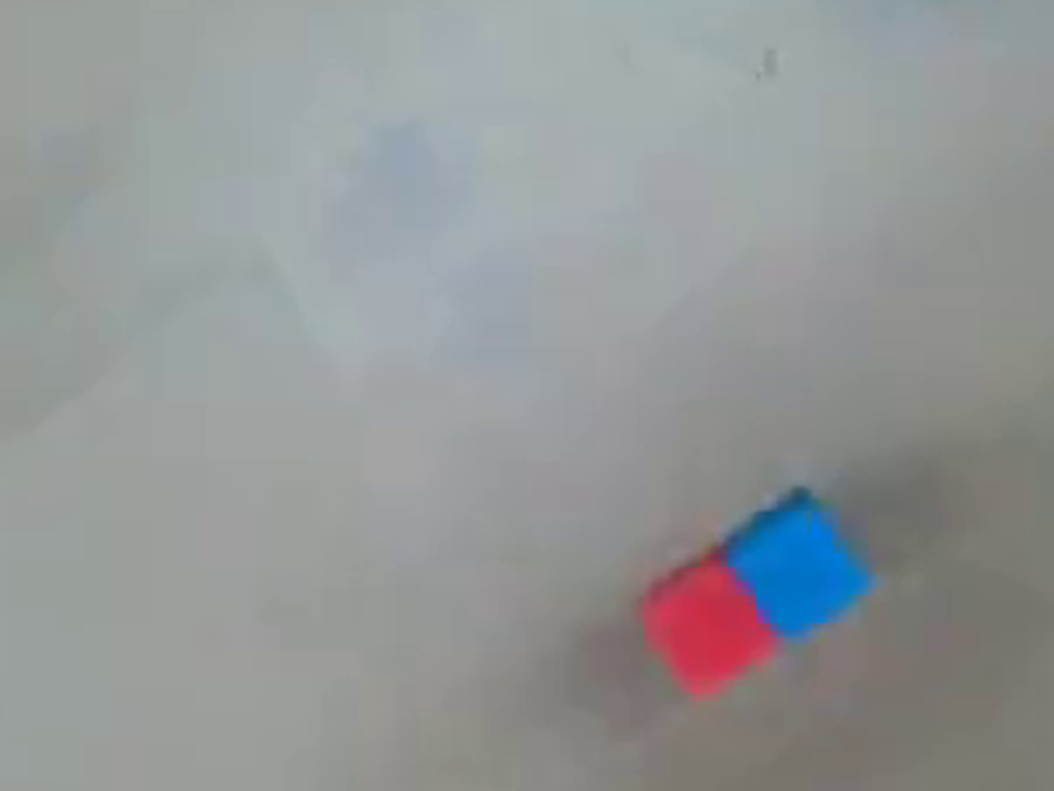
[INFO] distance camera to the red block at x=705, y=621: 452 mm
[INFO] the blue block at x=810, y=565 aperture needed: 37 mm
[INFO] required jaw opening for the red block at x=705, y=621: 36 mm
